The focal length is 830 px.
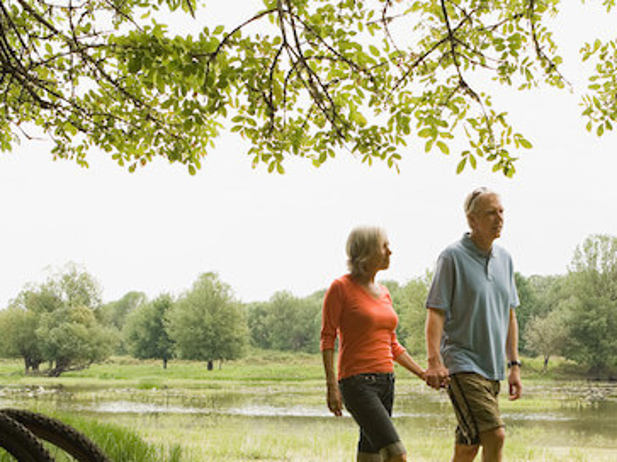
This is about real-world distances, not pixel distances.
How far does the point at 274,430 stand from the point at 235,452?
16.3 feet

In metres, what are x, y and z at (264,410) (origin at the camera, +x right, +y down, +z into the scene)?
(-1.28, 5.27, 24.35)

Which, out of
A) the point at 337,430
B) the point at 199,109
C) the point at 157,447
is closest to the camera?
the point at 199,109

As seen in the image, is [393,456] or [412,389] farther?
[412,389]

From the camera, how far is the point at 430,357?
4268mm

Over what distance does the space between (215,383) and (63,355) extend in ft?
69.3

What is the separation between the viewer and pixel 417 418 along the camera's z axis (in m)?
20.8

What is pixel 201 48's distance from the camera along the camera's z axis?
5061mm

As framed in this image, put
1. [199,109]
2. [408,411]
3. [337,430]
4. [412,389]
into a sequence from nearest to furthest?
[199,109] < [337,430] < [408,411] < [412,389]

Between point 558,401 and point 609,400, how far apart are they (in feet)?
8.07

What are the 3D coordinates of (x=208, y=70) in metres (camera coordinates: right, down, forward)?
(-0.60, -0.96, 5.09)

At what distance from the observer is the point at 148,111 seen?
6337 mm

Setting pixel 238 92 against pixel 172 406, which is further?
pixel 172 406

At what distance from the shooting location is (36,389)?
36.2 m

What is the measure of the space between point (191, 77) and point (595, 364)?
5353 centimetres

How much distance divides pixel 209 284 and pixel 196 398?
36.4m

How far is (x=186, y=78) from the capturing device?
5.02 meters

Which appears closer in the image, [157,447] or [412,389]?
[157,447]

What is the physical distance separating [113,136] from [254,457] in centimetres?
634

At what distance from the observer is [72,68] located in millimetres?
6347

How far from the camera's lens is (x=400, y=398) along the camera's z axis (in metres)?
32.0

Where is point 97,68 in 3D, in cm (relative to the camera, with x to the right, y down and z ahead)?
(-153, -118, 624)

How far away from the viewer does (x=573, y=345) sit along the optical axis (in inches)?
2103
